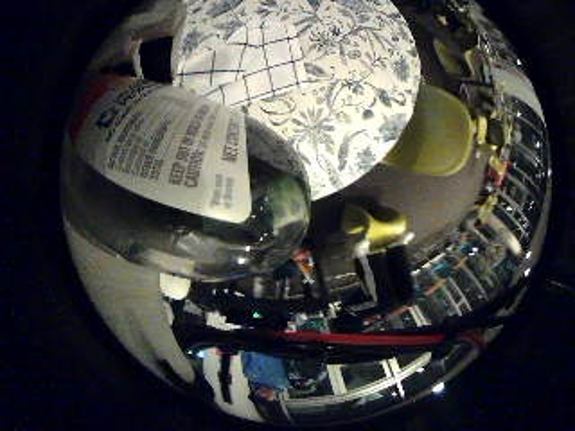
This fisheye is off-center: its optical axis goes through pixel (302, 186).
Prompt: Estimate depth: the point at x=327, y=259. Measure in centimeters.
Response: Roughly 184.8 centimeters.

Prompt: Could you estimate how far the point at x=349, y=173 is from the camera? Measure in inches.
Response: Roughly 15.0 inches.

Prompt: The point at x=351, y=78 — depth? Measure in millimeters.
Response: Roughly 275 millimeters.

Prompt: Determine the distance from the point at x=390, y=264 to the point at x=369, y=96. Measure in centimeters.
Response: Roughly 127.8 centimeters.

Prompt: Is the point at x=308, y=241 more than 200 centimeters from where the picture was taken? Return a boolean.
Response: False

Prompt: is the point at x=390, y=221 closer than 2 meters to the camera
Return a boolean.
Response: True

